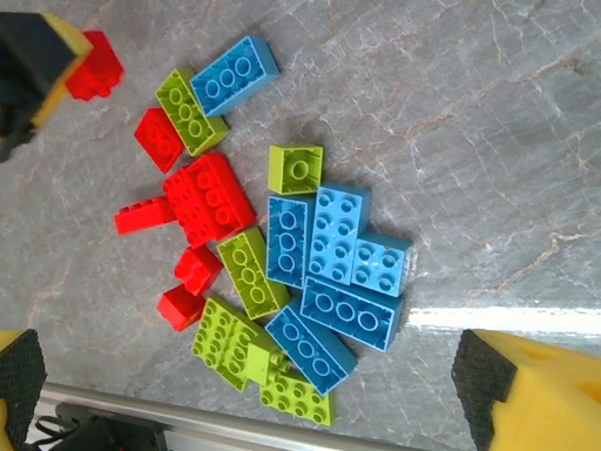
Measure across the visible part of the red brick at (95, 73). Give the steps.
Actual size: about 4.8 cm
Endpoints: (86, 100), (107, 40)
Size in the image = sqrt((107 - 86)^2 + (100 - 40)^2) = 64 px
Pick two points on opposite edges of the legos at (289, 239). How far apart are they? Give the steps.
Actual size: about 3.1 cm
Endpoints: (266, 239), (308, 240)
Size in the image = sqrt((308 - 266)^2 + (240 - 239)^2) = 42 px
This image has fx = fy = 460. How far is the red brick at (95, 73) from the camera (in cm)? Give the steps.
Depth = focal length * actual size / size in the image = 460 * 4.8 / 64 = 34.5 cm
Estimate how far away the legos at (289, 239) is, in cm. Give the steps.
Depth = focal length * actual size / size in the image = 460 * 3.1 / 42 = 34.0 cm
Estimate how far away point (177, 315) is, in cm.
39.5
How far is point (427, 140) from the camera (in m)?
0.28
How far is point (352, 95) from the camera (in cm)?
30.5
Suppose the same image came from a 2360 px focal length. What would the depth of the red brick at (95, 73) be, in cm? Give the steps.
Depth = focal length * actual size / size in the image = 2360 * 4.8 / 64 = 177.0 cm
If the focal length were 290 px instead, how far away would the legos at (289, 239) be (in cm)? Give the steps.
Depth = focal length * actual size / size in the image = 290 * 3.1 / 42 = 21.4 cm
